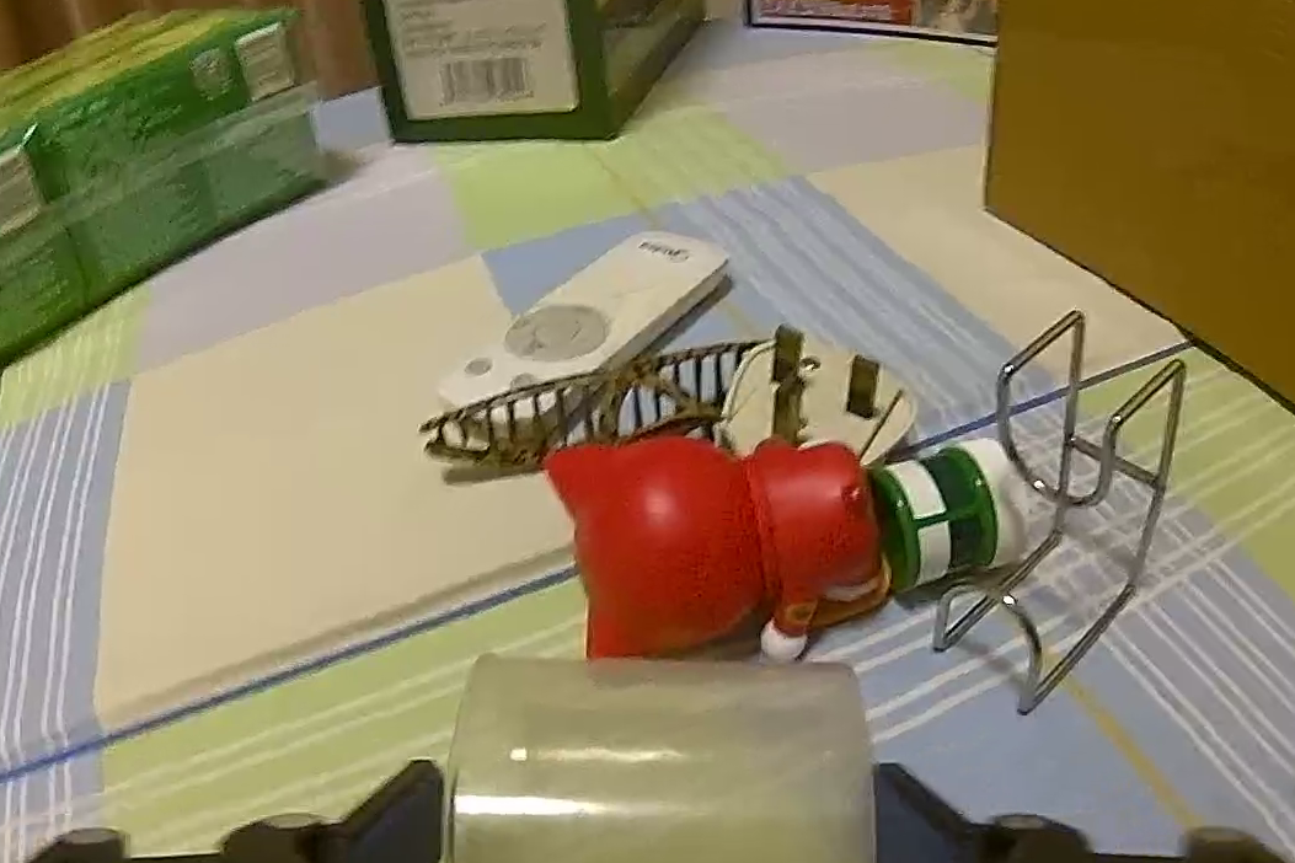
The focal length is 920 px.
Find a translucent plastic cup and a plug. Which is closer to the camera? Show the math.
Translucent plastic cup: pixel (659, 794), depth ≈ 13.9 cm
Plug: pixel (819, 389), depth ≈ 23.7 cm
Comparison: 13.9 < 23.7
Answer: translucent plastic cup
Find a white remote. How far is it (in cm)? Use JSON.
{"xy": [586, 327], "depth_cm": 27.4}
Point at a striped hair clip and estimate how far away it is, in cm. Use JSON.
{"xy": [561, 413], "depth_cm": 24.5}
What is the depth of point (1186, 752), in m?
0.175
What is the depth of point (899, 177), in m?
0.375
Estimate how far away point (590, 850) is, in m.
0.138
